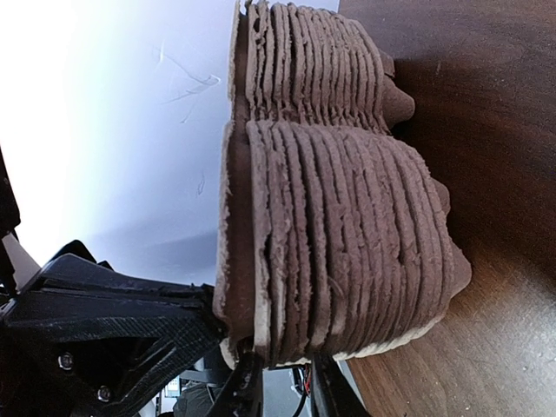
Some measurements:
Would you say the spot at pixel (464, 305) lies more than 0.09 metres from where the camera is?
Yes.
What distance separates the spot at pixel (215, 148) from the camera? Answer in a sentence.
In camera coordinates, the spot at pixel (215, 148) has a depth of 0.41 metres.
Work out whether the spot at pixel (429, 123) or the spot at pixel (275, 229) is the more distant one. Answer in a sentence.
Comparing the spot at pixel (275, 229) and the spot at pixel (429, 123), the more distant object is the spot at pixel (429, 123).
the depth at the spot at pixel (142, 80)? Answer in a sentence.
Looking through the camera, the spot at pixel (142, 80) is about 0.34 metres away.
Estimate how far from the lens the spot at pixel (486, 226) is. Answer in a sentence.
As far as I can tell, the spot at pixel (486, 226) is 0.12 metres from the camera.
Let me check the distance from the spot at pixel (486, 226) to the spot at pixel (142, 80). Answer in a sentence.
distance from the spot at pixel (486, 226) to the spot at pixel (142, 80) is roughly 0.40 metres
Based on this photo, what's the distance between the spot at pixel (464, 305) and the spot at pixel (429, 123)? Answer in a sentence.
The spot at pixel (464, 305) and the spot at pixel (429, 123) are 0.11 metres apart.
